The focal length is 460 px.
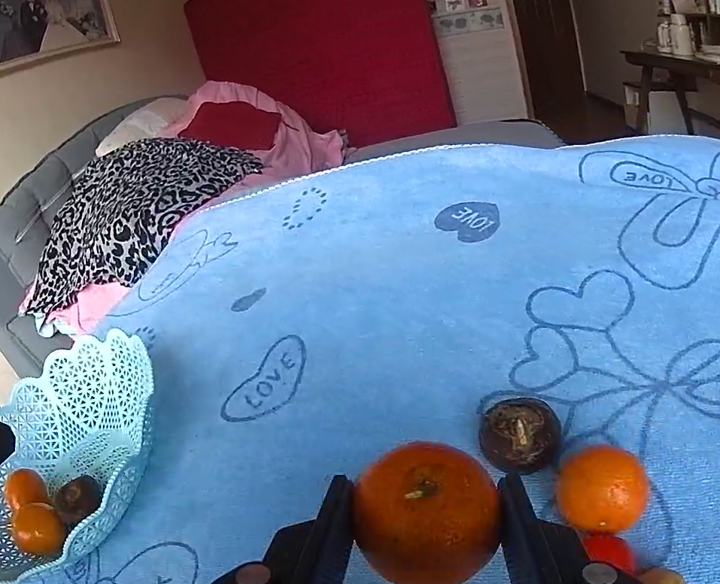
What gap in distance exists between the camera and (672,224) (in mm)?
314

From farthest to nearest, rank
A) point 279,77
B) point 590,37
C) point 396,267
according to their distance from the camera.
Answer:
point 590,37 > point 279,77 > point 396,267

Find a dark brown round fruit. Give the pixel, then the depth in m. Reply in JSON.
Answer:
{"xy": [520, 435], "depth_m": 0.190}

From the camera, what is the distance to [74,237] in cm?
147.4

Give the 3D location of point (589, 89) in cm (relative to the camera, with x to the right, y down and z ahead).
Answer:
(252.0, -247.0, 455.3)

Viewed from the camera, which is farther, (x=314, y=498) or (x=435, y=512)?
(x=314, y=498)

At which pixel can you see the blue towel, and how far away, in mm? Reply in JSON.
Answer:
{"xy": [399, 293], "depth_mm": 353}

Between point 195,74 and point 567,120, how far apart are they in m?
3.17

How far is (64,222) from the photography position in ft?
4.97

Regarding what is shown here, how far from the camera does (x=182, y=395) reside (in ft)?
1.10

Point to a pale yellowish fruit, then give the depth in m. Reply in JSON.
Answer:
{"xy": [664, 582], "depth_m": 0.112}

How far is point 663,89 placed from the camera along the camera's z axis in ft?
7.78

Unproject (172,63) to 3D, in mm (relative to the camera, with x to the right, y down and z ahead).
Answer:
(-1432, -1743, 2971)

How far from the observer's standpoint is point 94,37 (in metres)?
2.14

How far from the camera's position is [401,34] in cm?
304.0

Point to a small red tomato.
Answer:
(611,552)

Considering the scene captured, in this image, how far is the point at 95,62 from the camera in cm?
218.3

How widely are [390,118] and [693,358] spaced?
3.39 metres

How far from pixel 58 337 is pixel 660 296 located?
5.849 ft

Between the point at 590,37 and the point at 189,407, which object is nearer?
the point at 189,407

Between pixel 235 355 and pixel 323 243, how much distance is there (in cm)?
16.1
